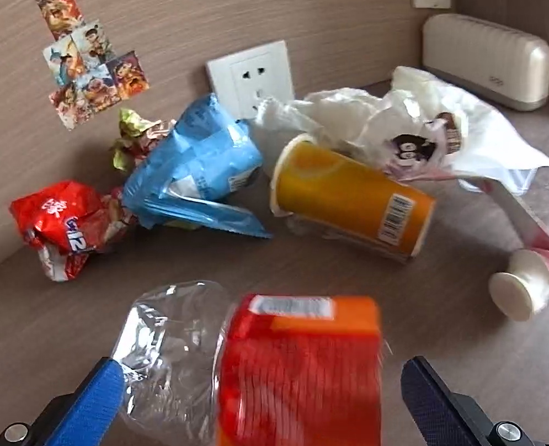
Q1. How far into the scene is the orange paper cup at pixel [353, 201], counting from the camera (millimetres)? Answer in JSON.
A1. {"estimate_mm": 180}

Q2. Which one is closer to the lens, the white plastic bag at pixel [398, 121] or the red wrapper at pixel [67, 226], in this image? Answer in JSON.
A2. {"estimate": "white plastic bag"}

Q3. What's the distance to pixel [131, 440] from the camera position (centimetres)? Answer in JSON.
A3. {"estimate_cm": 13.0}

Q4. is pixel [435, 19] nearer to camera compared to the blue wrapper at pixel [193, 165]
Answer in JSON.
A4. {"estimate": false}

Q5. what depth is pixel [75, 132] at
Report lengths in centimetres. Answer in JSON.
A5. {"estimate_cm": 26.0}

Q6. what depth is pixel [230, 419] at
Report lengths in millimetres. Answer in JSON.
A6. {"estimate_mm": 100}

